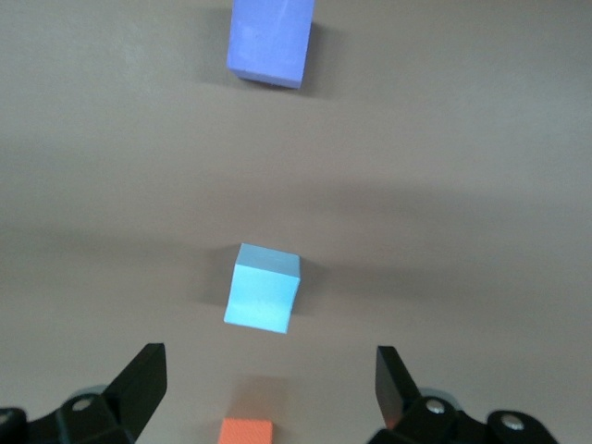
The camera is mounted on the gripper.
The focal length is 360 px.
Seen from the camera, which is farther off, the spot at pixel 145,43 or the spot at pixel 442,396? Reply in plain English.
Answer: It's the spot at pixel 442,396.
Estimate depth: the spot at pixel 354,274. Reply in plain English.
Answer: 0.395 meters, roughly.
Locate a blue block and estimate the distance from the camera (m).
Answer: 262,288, 0.333 meters
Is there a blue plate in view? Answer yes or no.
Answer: no
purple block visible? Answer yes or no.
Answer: yes
